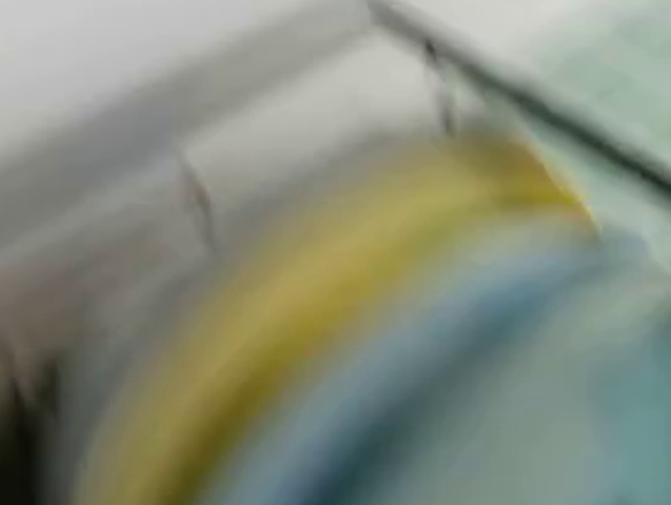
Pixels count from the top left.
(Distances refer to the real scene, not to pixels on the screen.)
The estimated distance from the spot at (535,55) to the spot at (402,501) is 389 mm.
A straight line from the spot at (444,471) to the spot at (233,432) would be 55 mm long.
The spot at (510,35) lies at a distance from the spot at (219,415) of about 360 mm.
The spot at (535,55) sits 725 mm from the camera.
